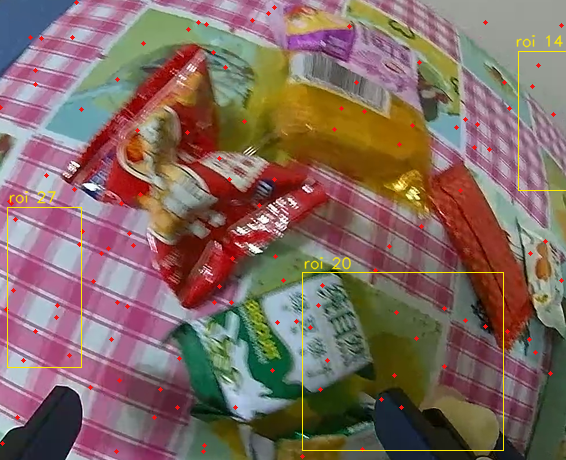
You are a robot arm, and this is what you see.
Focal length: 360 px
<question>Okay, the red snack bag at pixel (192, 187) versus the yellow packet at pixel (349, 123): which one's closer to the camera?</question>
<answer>Of the red snack bag at pixel (192, 187) and the yellow packet at pixel (349, 123), the one in front from the camera's view is the red snack bag.</answer>
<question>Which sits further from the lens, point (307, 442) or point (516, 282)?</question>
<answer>From the camera's viewpoint, the farther of point (516, 282) and point (307, 442) is point (516, 282).</answer>
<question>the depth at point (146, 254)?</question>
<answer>The camera's distance to point (146, 254) comes out to 14.0cm.</answer>
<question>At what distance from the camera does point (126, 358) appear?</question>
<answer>Point (126, 358) is at a depth of 12.2cm.</answer>
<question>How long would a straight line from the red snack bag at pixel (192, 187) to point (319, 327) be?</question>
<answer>Measured point to point, the red snack bag at pixel (192, 187) and point (319, 327) are 6.8cm apart.</answer>
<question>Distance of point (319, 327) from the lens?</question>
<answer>Point (319, 327) has a depth from the camera of 12.9cm.</answer>
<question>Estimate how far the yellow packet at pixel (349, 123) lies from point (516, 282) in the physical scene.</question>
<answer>Point (516, 282) and the yellow packet at pixel (349, 123) are 16.2cm apart.</answer>
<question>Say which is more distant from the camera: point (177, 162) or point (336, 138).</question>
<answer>Depth comparison of point (177, 162) and point (336, 138): the farther is point (336, 138).</answer>
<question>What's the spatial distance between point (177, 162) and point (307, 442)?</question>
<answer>The vector from point (177, 162) to point (307, 442) has a length of 11.0cm.</answer>
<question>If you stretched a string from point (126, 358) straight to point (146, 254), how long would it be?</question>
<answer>A string stretched from point (126, 358) to point (146, 254) would measure 4.4cm.</answer>
